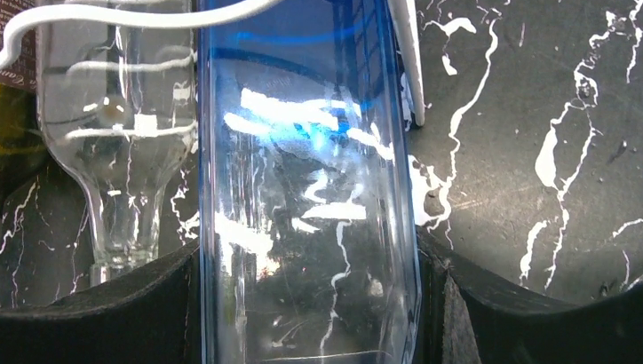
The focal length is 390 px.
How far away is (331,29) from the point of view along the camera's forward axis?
11.1cm

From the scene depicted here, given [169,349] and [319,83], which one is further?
[319,83]

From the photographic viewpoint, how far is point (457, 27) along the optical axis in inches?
7.38

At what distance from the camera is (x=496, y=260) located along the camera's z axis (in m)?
0.17

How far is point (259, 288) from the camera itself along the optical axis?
9.9 cm

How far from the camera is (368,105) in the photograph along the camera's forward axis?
0.352ft

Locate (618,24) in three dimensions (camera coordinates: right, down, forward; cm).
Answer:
(13.5, -7.2, 16.7)

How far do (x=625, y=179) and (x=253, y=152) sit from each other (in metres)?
0.16

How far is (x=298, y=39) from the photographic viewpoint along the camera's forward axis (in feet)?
0.36

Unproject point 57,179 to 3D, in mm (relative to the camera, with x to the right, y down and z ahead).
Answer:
(-166, -1, 247)

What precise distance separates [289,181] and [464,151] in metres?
0.11

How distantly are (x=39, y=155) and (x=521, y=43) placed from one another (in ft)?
0.85

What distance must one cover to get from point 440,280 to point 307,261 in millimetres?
34

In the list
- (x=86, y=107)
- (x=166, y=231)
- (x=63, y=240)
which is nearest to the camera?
(x=86, y=107)

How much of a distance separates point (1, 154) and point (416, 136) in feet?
0.68

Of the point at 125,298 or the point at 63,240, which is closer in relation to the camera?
the point at 125,298

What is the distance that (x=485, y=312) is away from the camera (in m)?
0.06

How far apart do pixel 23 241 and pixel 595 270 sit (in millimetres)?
320

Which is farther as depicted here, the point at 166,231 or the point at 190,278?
the point at 166,231

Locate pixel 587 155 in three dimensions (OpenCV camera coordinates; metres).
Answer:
(0.119, -0.012, 0.165)

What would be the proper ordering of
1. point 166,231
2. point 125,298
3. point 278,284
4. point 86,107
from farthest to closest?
point 166,231, point 86,107, point 278,284, point 125,298

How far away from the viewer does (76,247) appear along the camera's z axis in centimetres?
23.8

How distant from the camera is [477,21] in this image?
185 millimetres
